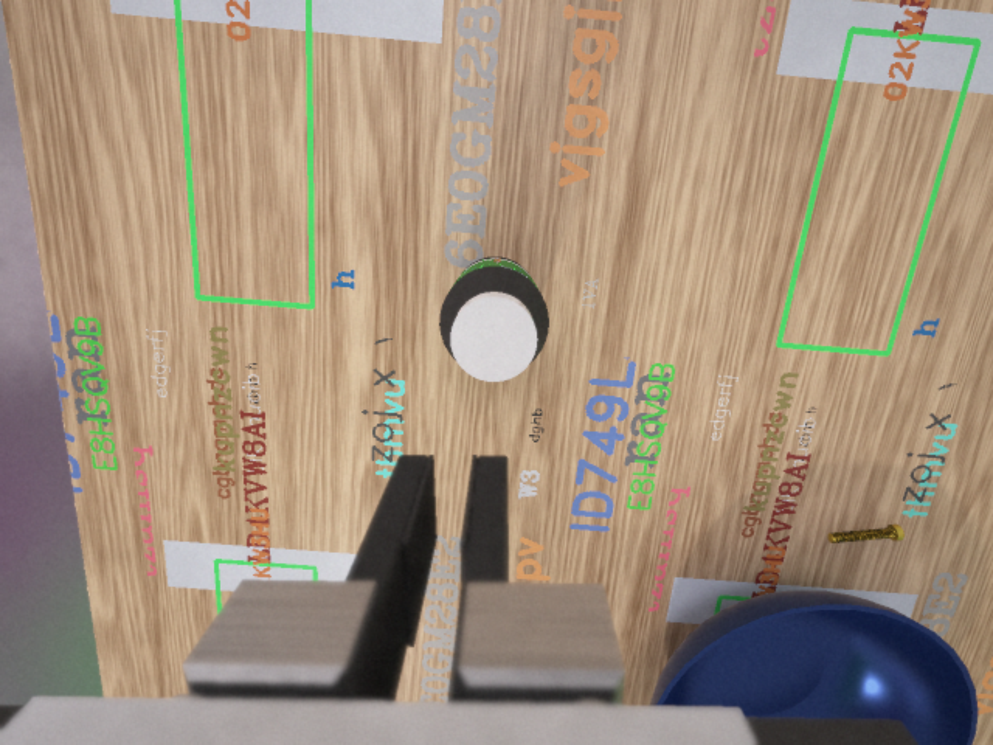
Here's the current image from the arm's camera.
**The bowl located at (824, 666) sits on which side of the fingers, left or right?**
Right.

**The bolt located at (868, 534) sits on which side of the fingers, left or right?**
Right.

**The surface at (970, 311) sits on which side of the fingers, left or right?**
Right.

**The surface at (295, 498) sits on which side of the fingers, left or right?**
Left.

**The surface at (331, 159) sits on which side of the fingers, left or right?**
Left.

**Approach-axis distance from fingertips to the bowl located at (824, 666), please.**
18.3 centimeters.

